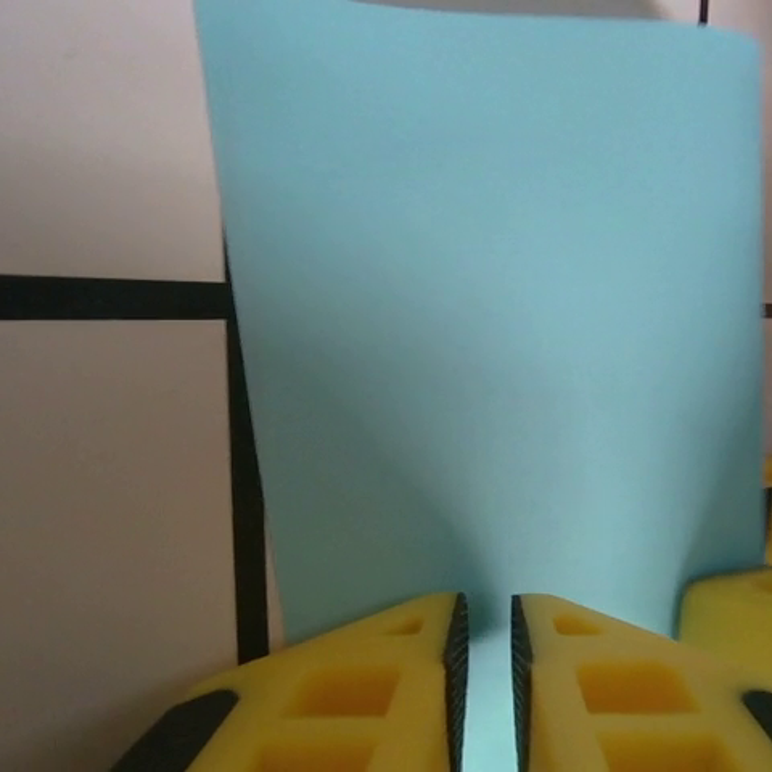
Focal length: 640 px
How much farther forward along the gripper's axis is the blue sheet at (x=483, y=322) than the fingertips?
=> 2.2 centimeters
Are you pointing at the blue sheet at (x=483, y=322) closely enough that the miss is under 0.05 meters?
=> Yes
